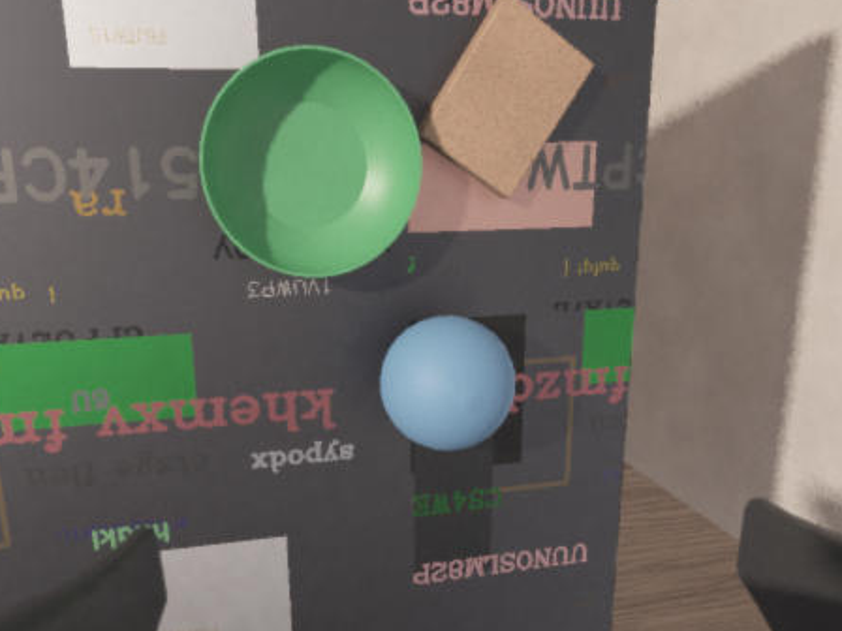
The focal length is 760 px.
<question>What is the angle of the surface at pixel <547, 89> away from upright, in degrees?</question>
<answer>90°</answer>
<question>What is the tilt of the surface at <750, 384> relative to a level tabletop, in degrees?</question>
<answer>90°</answer>
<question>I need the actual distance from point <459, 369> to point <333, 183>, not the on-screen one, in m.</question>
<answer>0.095 m</answer>
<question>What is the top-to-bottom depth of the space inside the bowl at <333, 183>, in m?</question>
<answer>0.022 m</answer>
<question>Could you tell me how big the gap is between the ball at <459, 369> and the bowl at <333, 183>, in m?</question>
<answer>0.033 m</answer>
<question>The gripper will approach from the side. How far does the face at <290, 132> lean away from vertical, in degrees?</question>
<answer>90°</answer>
